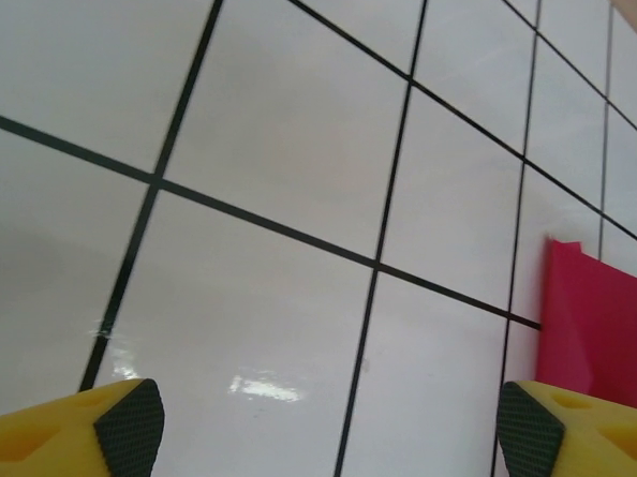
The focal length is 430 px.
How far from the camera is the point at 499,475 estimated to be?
21.9 cm

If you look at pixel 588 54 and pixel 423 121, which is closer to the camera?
pixel 423 121

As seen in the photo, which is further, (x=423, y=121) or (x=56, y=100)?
(x=423, y=121)

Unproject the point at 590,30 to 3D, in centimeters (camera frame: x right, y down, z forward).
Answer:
(21.8, -16.7, 33.6)

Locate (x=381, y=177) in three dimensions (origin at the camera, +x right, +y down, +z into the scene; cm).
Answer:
(3.0, -2.9, 20.0)

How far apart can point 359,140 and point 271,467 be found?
0.141m

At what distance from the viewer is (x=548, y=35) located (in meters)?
0.300

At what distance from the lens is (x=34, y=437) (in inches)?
2.84

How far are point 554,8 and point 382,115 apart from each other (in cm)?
20.8

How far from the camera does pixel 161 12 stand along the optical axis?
0.155 m

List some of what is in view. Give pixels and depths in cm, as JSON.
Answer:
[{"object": "plane", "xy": [605, 329], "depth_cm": 27.3}]

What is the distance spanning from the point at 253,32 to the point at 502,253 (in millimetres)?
175

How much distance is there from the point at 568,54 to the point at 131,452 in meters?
0.367

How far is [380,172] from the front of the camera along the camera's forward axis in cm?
20.1

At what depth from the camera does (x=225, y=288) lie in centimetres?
15.4

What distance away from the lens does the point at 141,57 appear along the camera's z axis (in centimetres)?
14.9

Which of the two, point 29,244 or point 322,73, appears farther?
point 322,73

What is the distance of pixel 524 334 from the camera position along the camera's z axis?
0.245 metres
